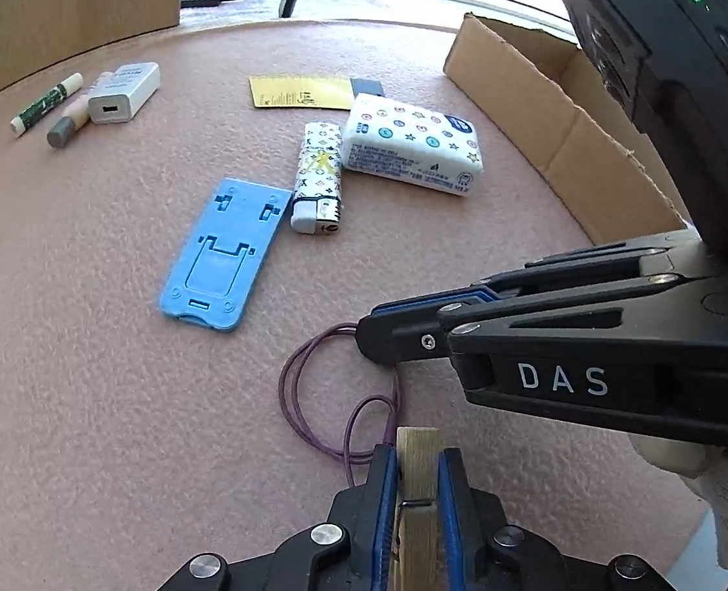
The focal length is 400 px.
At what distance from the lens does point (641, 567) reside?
1.96 inches

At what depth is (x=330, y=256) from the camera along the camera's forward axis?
0.182 metres

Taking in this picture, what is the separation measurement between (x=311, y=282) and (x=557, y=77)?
1.275ft

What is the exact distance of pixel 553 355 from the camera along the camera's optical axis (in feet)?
0.224

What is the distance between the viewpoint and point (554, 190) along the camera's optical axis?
25.0cm

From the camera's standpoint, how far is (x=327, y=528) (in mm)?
76

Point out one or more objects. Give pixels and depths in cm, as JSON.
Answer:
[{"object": "wooden clothespin", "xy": [418, 532], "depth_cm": 10.6}]

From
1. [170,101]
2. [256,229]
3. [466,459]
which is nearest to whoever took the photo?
[466,459]

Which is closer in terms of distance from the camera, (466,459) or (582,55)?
(466,459)

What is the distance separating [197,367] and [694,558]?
10.55 inches

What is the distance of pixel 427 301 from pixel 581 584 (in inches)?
4.04

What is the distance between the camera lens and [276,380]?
5.74 inches

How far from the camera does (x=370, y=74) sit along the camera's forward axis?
0.292 metres

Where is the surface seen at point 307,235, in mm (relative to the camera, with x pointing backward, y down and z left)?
(-187, -29, 27)

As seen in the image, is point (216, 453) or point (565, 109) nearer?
point (216, 453)

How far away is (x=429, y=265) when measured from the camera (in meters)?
0.190

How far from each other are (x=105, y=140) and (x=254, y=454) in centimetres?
21.7

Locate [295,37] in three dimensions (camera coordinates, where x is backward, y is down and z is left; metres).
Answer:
(-0.315, -0.243, 0.072)
